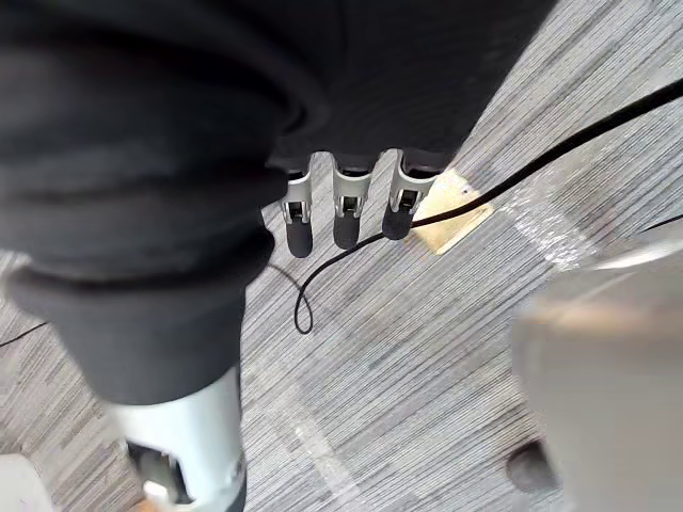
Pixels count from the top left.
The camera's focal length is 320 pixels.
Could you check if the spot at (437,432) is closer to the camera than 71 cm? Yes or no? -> yes
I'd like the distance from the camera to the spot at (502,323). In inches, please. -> 20.1 in
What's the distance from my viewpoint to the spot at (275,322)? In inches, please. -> 26.7 in
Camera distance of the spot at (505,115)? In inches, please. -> 21.1 in
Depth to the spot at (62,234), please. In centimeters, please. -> 4.2 cm
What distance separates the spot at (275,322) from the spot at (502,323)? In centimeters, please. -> 41.9 cm
